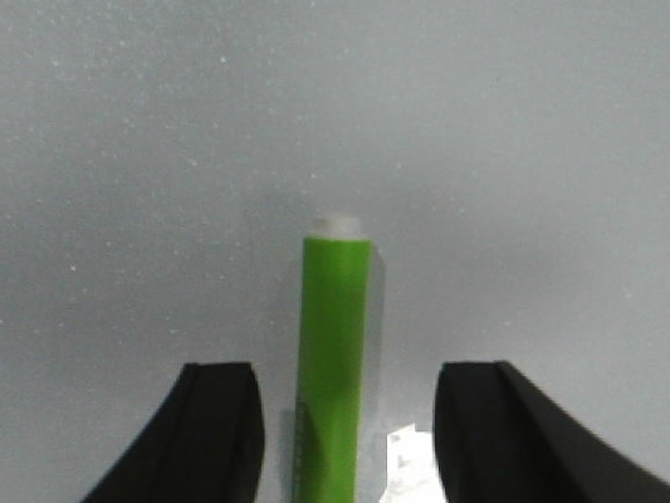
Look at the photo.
If you measured straight from the green marker near (333, 384) to the spot at pixel (531, 376) with a ruler, what would you get? Roughly is fine. Answer: 53 millimeters
How far does the green marker near (333, 384) lie from the point of view of this shot? Roughly is fine. Answer: 140 millimeters
Work out which of the spot at pixel (197, 287) and the spot at pixel (248, 376) is closer to the camera. Answer: the spot at pixel (248, 376)
So how far away from us is the spot at pixel (509, 435) in this picture? Roughly is fine. Answer: 90 millimeters
Under 100 millimeters from the camera, the spot at pixel (531, 376)? Answer: no
Distance of the spot at pixel (177, 6) from the lens? Roughly is fine. Answer: 154 millimeters
distance from camera to the spot at pixel (331, 193)? Roughly is fine. Answer: 156 millimeters
What's the distance to the spot at pixel (502, 30) from the camera position? Roughly is fine. Answer: 155 millimeters
